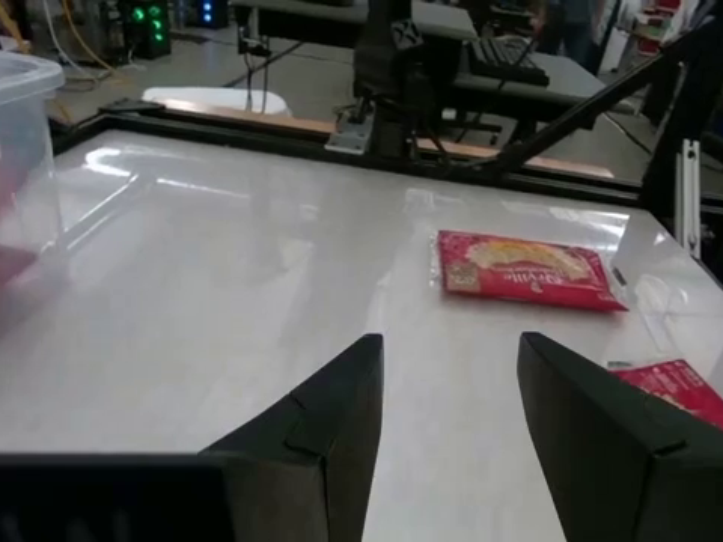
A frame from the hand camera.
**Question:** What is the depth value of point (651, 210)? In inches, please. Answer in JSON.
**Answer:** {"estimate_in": 24.6}

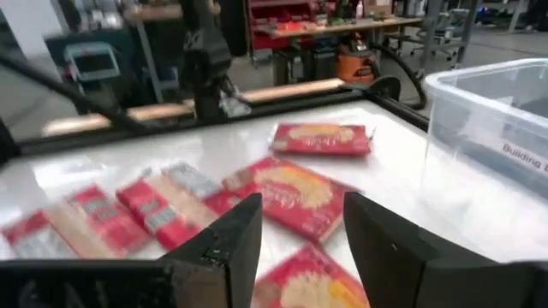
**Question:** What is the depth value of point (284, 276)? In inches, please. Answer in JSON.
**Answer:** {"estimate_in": 9.5}

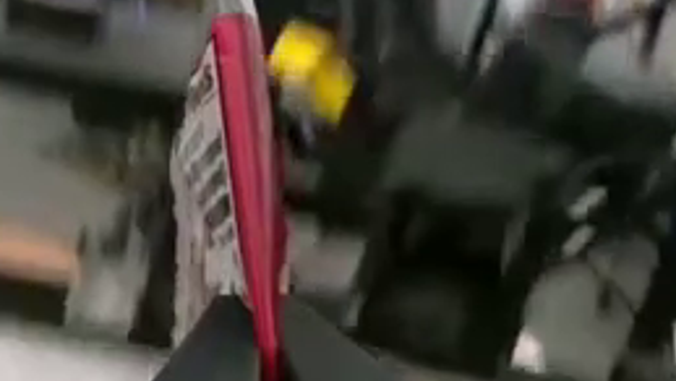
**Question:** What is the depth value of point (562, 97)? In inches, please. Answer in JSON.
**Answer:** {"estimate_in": 12.8}

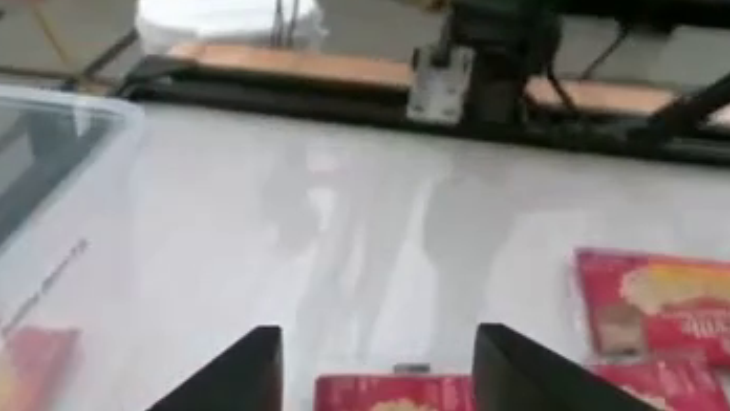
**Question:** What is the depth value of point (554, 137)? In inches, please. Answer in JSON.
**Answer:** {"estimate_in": 26.3}

